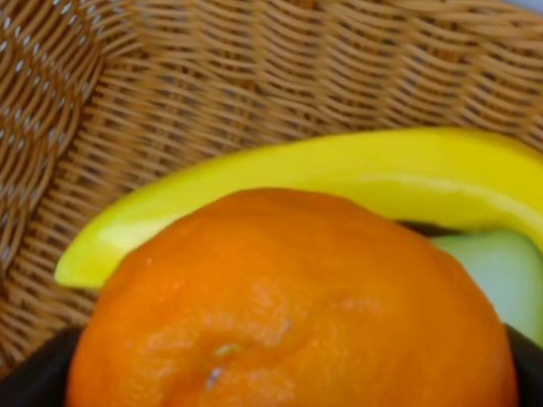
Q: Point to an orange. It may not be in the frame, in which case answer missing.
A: (290,320)
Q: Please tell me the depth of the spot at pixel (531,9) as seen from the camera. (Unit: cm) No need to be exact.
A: I'd estimate 19 cm.
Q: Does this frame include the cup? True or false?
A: False.
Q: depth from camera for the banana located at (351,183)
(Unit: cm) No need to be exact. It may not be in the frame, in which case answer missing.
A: 19 cm from the camera.
